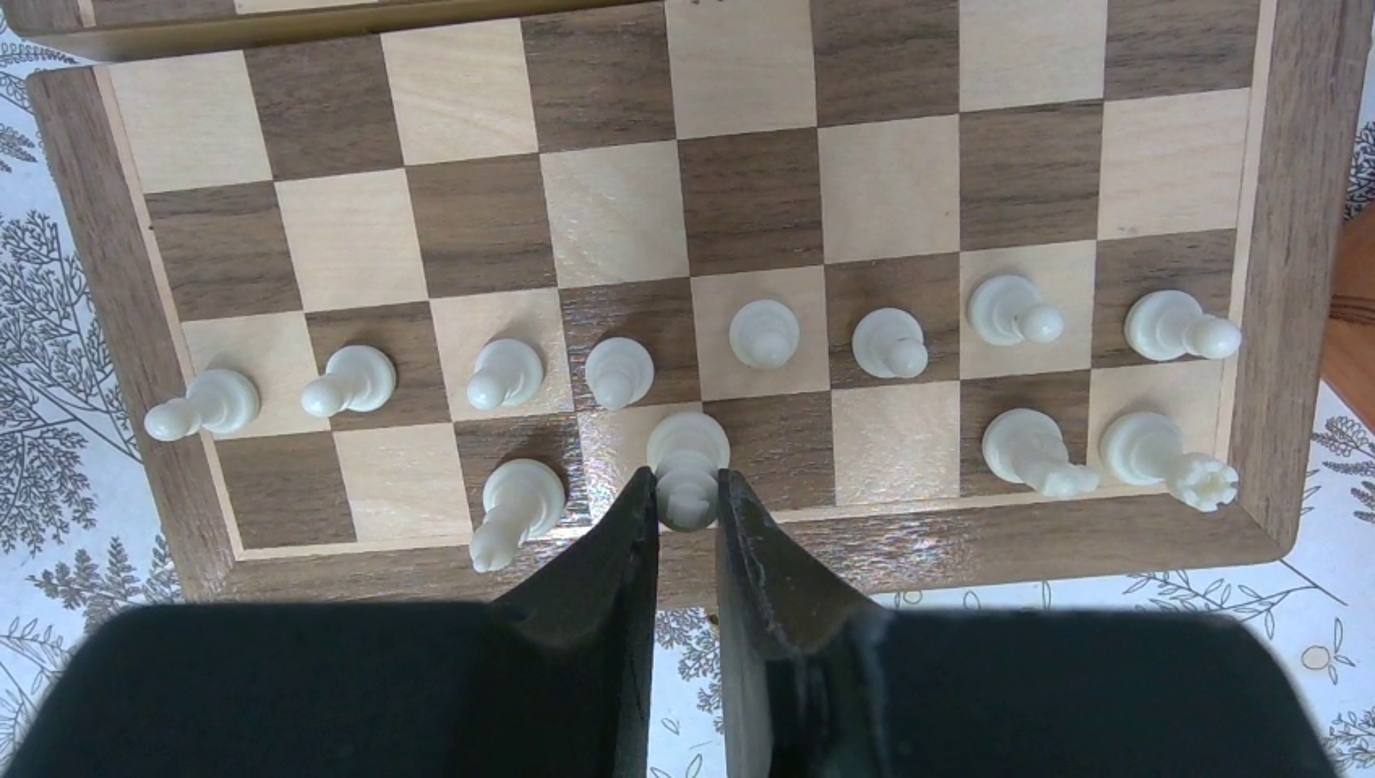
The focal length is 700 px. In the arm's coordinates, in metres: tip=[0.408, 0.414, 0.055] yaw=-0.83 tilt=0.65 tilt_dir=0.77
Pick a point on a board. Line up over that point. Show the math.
Board: pixel (560, 179)
Spot straight below the gripper: (690, 483)
Offset right in the image: about -0.029 m
Offset up in the image: about 0.065 m
Image right, in the arm's axes = (cos(yaw), sin(yaw)) = (cos(-0.83), sin(-0.83)) = (0.675, -0.738)
Image up, in the arm's axes = (-sin(yaw), cos(yaw)) = (0.738, 0.675)
Move = offset right * image right + offset up * image up = -0.029 * (0.675, -0.738) + 0.065 * (0.738, 0.675) = (0.028, 0.065) m
New position = tip + move = (0.408, 0.414) + (0.028, 0.065) = (0.436, 0.479) m
Distance to move = sqrt(0.028^2 + 0.065^2) = 0.071 m
Lined up to begin with (within 0.02 m)? 0.071 >= 0.02, so no
